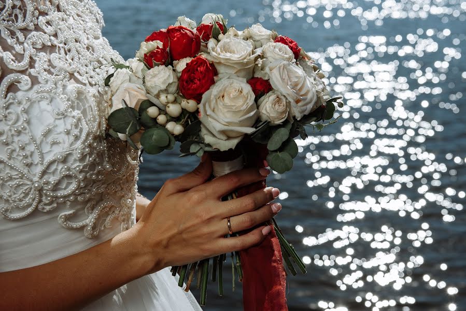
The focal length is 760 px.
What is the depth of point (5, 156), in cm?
85.7
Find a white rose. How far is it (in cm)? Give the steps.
Location: (227, 112)
Endpoints: (217, 148), (238, 77)
Size in pixels = √((238 − 217)² + (148 − 77)²) = 74 px
Real size ≈ 7.9 cm
Depth = focal length × real size / size in pixels = 760 × 7.9 / 74 = 81.1 cm
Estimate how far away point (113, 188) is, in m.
0.967
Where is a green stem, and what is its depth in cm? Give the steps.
Location: (204, 281)
Endpoints: (202, 305), (207, 258)
Size in pixels = √((207 − 202)² + (305 − 258)²) = 47 px
Real size ≈ 5.7 cm
Depth = focal length × real size / size in pixels = 760 × 5.7 / 47 = 92.2 cm
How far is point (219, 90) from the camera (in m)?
0.814
